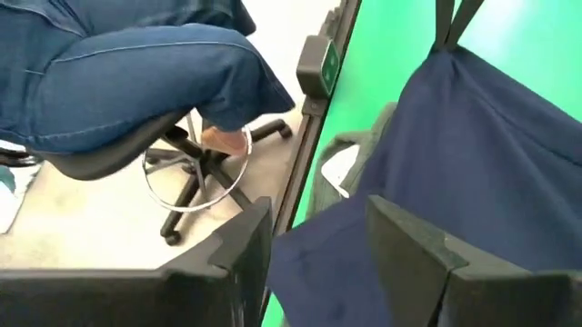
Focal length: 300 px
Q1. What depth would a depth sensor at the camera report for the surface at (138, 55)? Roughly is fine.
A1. 0.53 m.

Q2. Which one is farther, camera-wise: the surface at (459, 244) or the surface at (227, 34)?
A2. The surface at (227, 34).

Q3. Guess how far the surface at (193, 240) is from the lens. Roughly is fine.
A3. 1.19 m.

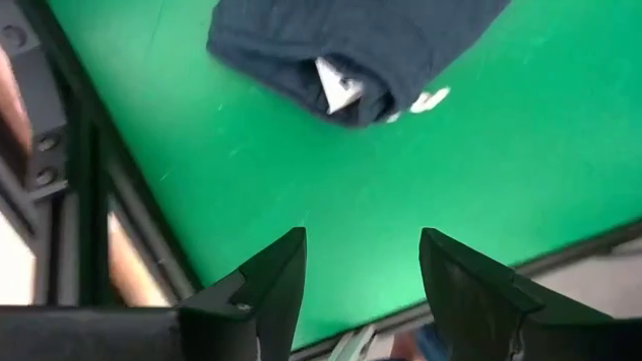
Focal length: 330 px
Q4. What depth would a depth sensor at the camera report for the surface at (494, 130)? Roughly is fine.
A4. 0.23 m.

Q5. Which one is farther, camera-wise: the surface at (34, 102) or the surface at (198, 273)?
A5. The surface at (198, 273).

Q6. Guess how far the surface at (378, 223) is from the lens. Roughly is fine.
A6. 0.24 m.

